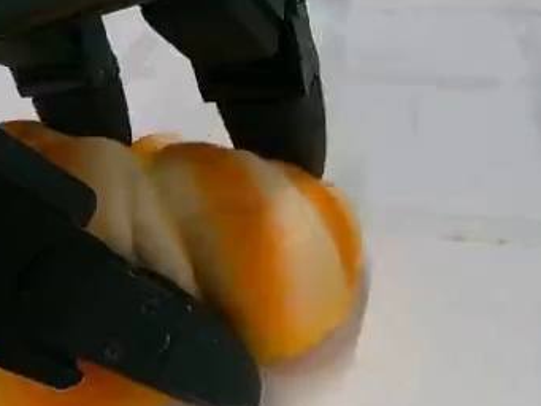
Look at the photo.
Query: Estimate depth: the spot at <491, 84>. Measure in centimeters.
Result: 26 centimeters.
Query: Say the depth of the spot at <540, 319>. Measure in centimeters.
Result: 15 centimeters.
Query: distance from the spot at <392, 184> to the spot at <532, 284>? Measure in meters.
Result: 0.05 meters.
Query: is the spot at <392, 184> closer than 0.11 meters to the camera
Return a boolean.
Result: False
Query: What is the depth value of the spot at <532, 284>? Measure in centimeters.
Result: 16 centimeters.
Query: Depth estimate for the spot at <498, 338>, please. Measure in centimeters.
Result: 15 centimeters.
